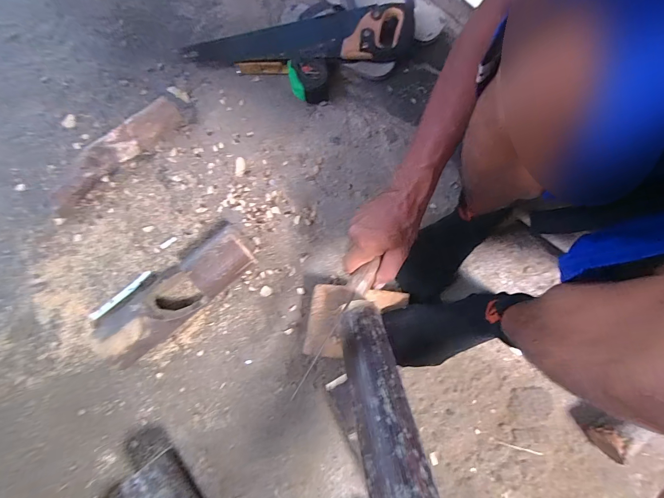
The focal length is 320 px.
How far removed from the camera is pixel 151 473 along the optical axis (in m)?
0.444

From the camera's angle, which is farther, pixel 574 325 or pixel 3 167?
pixel 3 167

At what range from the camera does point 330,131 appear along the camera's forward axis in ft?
2.056

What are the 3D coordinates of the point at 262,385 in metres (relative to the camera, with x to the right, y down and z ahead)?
(-0.116, 0.226, 0.533)

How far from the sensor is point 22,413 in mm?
512

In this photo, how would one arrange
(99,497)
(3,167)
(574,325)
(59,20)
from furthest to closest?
(59,20) → (3,167) → (99,497) → (574,325)

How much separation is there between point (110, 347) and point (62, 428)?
0.163m

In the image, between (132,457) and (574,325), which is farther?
(132,457)

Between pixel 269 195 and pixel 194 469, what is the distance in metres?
0.466

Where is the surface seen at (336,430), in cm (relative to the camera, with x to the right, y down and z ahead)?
(0.8, 29.4, 52.1)

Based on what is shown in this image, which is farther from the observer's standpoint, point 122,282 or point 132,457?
point 122,282

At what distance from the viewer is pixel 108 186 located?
59.9 cm

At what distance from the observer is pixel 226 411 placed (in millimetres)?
522

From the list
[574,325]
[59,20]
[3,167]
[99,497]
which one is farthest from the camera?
[59,20]

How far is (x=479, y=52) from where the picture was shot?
0.328 m

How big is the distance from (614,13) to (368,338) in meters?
0.367

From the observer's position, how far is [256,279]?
22.39 inches

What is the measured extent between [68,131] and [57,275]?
0.276 meters

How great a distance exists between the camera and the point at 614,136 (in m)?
0.164

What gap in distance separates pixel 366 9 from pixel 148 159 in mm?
515

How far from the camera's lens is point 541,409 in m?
0.534

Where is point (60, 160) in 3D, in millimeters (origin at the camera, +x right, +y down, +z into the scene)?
(-505, -165, 600)

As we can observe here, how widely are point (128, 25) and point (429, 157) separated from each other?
0.696 meters
